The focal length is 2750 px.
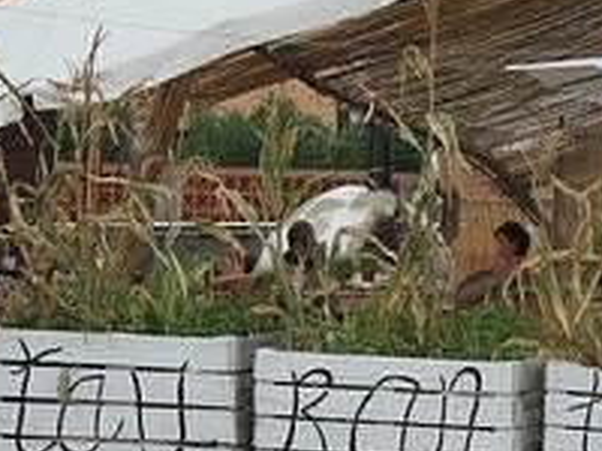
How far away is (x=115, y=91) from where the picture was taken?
15.2 m

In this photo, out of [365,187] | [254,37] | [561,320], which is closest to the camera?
[561,320]

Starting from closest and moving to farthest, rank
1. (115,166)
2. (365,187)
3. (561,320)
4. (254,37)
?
(561,320) → (254,37) → (115,166) → (365,187)

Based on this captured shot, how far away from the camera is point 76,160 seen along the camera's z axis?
1439 cm

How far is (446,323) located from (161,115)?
212 inches

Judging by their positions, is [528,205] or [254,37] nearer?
[254,37]

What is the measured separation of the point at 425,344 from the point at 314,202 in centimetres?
763

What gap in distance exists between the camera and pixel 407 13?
20.5 m

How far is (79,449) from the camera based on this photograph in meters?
13.2

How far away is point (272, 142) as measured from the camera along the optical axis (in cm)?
1344

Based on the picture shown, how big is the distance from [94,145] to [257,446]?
2.03m

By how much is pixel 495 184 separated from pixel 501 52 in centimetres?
153

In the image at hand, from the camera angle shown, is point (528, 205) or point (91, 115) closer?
point (91, 115)

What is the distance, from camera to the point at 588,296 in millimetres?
12624

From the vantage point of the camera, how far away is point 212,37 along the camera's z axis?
15.4 meters

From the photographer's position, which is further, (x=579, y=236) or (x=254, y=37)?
(x=254, y=37)

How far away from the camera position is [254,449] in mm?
12997

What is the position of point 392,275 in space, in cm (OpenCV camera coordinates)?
(44, 24, 1324)

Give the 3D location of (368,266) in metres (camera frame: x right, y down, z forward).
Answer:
(0.36, 0.21, 14.51)

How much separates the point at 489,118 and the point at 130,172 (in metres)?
5.82

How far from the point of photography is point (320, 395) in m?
12.8

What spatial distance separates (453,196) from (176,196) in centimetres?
160

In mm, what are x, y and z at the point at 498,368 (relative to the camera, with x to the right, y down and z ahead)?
(886, 644, 12372)
